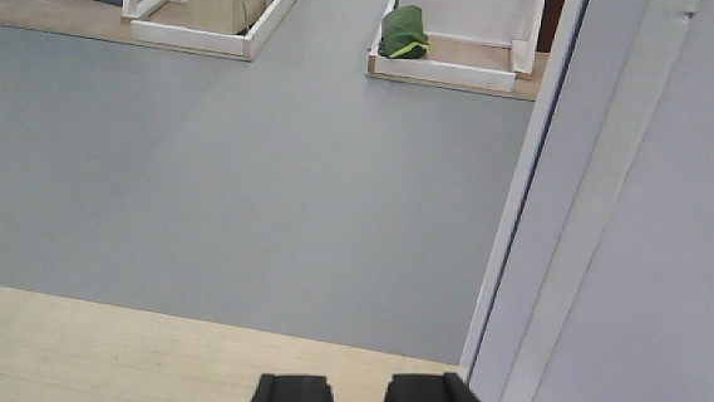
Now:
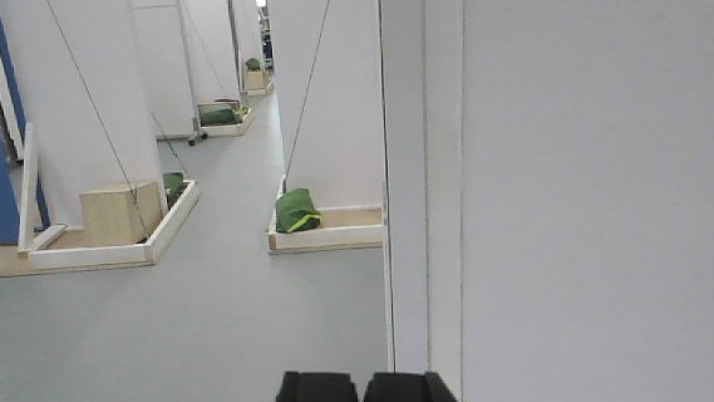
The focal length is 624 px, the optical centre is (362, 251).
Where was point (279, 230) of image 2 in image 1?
[381, 52]
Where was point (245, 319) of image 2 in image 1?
[330, 147]
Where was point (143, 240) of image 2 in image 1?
[243, 32]
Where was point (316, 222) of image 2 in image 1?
[422, 53]
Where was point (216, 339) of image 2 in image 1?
[299, 163]
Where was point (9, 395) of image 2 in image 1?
[105, 173]
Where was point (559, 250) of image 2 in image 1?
[688, 301]
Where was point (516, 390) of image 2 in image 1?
[591, 401]
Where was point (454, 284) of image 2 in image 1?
[564, 302]
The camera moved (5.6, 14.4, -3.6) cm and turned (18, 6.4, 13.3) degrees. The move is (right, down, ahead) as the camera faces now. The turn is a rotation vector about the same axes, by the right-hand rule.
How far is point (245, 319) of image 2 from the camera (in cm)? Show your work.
In image 1: (330, 147)
Lens distortion: small
Corrected for the turn = (330, 147) rotated by (-18, -6.4, -13.3) degrees = (259, 362)
Parallax in y = 362 − 319 = 43 px
Pixels from centre = 362 − 251 = 111 px
Depth = (focal length × move down − pixels from centre × move ahead) ÷ parallax = (624 × 14.4 − 111 × (-3.6)) ÷ 43 = (8985.6 − (-399.6)) ÷ 43 = 9385.2 ÷ 43 = 218.3 cm
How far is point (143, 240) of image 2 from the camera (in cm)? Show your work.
In image 1: (243, 32)
Lens distortion: small
Corrected for the turn = (243, 32) rotated by (-18, -6.4, -13.3) degrees = (153, 272)
Parallax in y = 272 − 240 = 32 px
Pixels from centre = 272 − 251 = 21 px
Depth = (focal length × move down − pixels from centre × move ahead) ÷ parallax = (624 × 14.4 − 21 × (-3.6)) ÷ 32 = (8985.6 − (-75.6)) ÷ 32 = 9061.2 ÷ 32 = 283.2 cm
